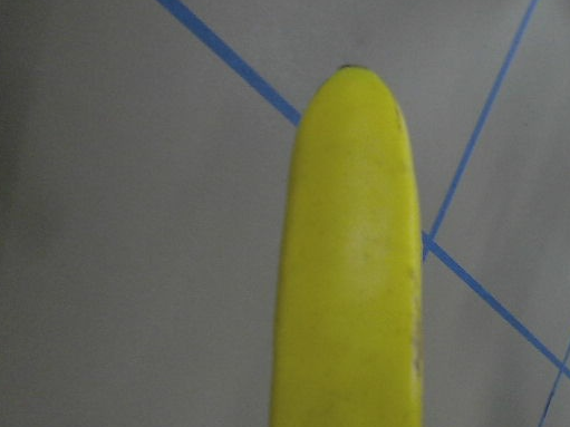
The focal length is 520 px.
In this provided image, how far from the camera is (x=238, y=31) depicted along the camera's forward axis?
0.33m

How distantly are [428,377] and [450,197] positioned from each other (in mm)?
180

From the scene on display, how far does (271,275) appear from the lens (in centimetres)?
37.7

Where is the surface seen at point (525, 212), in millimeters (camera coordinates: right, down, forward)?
(260, -1, 553)

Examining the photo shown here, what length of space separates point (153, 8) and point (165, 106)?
5.4 centimetres

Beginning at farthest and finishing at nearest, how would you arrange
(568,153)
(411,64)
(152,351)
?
(568,153) > (411,64) > (152,351)

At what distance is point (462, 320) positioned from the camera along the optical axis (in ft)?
1.71

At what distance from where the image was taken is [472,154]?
0.48 m

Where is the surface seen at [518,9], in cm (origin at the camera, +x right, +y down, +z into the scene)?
(21.8, -19.1, 48.6)

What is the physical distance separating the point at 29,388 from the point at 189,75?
205mm

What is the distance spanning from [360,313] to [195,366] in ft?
0.89

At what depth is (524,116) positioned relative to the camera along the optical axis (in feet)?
1.71

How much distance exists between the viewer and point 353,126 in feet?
0.41

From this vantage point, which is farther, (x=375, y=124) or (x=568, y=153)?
(x=568, y=153)

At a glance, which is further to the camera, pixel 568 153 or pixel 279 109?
pixel 568 153

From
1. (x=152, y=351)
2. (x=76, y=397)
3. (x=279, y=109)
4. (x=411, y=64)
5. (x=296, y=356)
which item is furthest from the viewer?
(x=411, y=64)

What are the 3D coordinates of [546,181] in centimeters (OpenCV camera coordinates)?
(28.7, -3.6, 56.4)

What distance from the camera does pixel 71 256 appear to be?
11.65 inches

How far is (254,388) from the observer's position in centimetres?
38.6

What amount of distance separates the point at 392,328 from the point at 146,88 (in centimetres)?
24.2

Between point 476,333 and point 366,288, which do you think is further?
point 476,333

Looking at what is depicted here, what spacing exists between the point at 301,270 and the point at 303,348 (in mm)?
17

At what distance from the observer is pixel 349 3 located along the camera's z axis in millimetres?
376
